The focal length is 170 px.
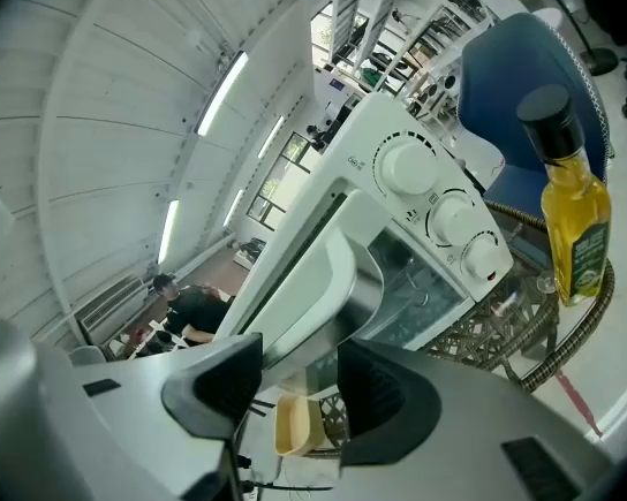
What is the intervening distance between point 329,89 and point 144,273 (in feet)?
22.419

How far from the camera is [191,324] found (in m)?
1.381

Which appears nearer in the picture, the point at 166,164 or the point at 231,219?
the point at 166,164

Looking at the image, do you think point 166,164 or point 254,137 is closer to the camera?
point 166,164

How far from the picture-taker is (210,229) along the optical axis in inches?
166.73

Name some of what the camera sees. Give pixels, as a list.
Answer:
- wicker table (504, 329)
- yellow oil bottle (573, 214)

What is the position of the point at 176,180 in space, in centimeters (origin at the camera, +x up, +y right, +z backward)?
(110.5, -210.4, -212.9)

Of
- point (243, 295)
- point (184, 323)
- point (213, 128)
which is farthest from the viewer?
point (213, 128)

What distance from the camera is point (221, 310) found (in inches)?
60.50

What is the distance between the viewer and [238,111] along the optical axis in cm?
257.7

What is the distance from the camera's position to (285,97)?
3367mm

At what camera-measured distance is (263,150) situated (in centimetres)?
397.8

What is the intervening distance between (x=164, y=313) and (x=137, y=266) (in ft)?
3.535

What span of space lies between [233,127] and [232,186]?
1.497 metres

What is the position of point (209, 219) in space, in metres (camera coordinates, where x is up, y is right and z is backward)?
(0.854, -2.827, -4.206)

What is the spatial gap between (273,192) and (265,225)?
920 millimetres

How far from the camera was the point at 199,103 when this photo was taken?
5.515 ft

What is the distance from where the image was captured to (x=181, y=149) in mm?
1951
